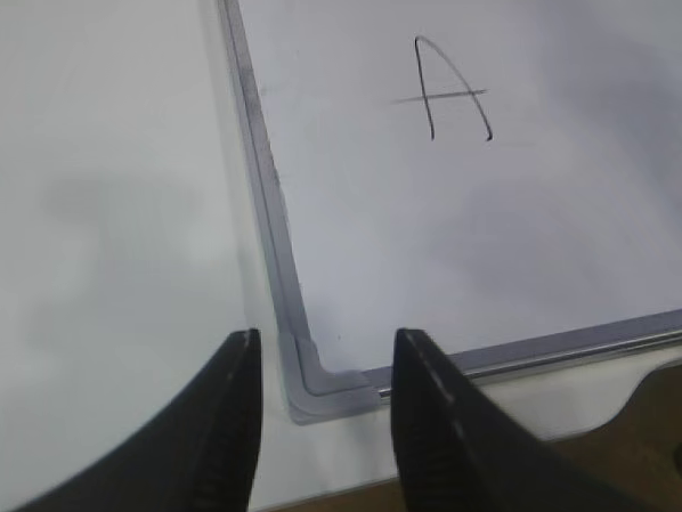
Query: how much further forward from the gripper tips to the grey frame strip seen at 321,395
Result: About 6.6 inches.
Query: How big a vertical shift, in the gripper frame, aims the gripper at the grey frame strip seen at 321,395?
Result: 5.4 inches down.
